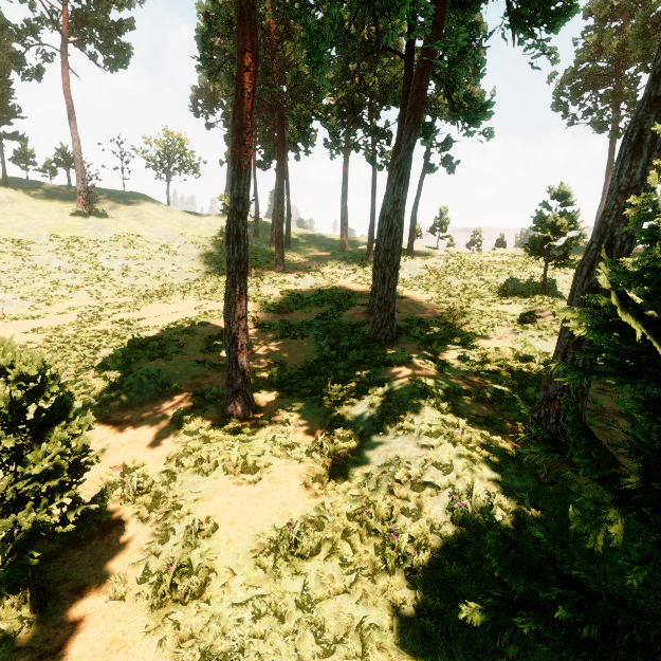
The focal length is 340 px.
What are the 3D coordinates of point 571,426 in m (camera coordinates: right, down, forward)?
(1.54, 0.61, 2.16)

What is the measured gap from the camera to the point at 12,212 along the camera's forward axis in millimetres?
33452

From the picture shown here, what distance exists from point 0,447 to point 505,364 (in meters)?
14.7

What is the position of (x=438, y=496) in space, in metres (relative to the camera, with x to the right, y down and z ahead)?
(1.76, 2.70, 5.53)

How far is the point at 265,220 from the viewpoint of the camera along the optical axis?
188ft

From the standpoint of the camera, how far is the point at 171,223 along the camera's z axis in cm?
4037

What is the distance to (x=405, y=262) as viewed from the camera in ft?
99.0

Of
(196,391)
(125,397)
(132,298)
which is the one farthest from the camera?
(132,298)

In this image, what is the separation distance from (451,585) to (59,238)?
38.5 meters

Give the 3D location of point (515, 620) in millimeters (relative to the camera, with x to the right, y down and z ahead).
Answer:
(1448, 2266, 2658)

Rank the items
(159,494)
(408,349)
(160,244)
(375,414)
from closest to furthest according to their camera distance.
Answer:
(159,494) → (375,414) → (408,349) → (160,244)

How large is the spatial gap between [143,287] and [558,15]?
29.4m

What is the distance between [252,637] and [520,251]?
1522 inches

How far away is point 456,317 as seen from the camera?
18034mm

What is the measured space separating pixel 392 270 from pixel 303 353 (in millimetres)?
4860

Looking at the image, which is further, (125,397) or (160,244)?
(160,244)

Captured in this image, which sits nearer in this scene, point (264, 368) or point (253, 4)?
point (253, 4)

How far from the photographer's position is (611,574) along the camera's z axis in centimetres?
450

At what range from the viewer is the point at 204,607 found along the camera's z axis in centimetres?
441

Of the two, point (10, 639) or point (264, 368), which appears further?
point (264, 368)

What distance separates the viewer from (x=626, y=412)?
2.56 metres

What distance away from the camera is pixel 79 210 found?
38126 mm

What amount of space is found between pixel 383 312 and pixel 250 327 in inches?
279
